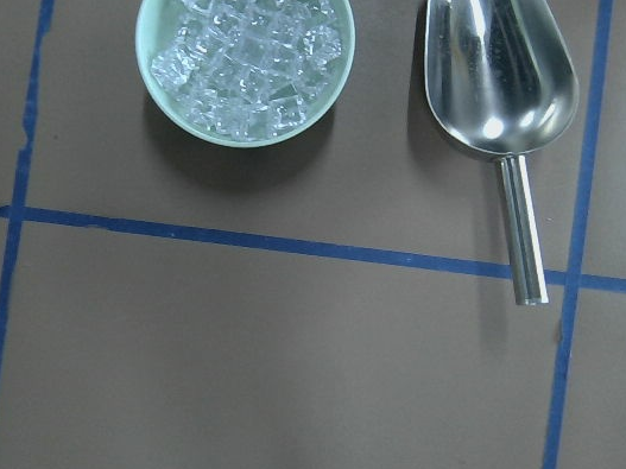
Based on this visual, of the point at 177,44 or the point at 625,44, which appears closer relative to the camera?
the point at 177,44

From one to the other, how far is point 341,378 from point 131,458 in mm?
160

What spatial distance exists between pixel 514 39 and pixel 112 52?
284 mm

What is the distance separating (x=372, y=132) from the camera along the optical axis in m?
0.40

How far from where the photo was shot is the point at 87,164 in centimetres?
39.0

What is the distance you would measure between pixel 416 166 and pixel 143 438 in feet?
0.90

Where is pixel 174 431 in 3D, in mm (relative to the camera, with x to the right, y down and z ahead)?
(-99, 141, 391)

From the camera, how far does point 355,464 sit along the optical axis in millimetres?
395

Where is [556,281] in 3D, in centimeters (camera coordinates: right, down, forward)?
(17.5, 3.4, 39.9)

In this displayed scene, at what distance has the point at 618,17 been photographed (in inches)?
15.80

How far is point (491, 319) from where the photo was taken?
1.306 feet

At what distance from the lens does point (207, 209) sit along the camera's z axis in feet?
1.29

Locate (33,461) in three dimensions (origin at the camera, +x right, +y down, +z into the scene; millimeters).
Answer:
(-199, 162, 388)

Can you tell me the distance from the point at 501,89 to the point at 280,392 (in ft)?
0.86

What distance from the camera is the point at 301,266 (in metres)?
0.39

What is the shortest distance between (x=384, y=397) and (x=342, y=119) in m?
0.20

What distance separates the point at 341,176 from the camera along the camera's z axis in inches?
15.56

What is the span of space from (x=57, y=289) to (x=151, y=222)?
0.08 metres

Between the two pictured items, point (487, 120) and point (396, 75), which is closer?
point (487, 120)

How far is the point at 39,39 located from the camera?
0.39m

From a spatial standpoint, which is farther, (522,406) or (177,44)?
(522,406)
